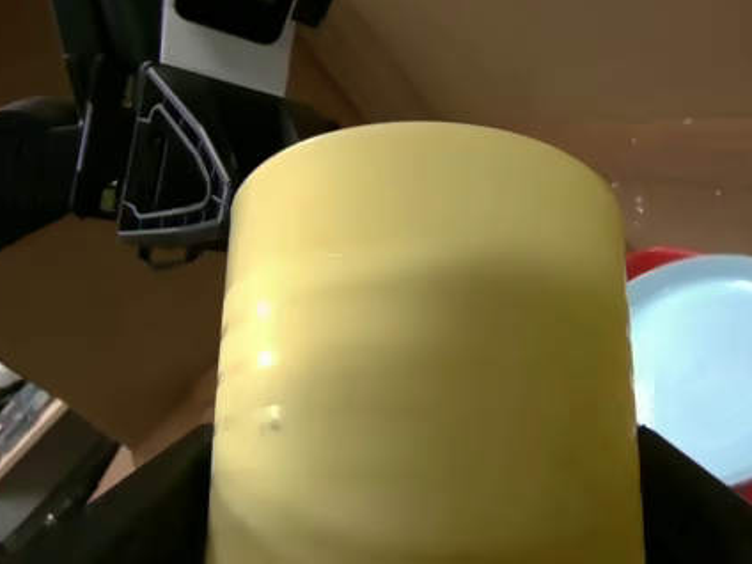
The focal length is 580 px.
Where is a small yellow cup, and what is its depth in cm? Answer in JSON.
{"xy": [424, 421], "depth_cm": 6.6}
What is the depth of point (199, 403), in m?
0.946
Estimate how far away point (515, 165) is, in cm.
7.5
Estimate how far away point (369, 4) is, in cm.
86.9
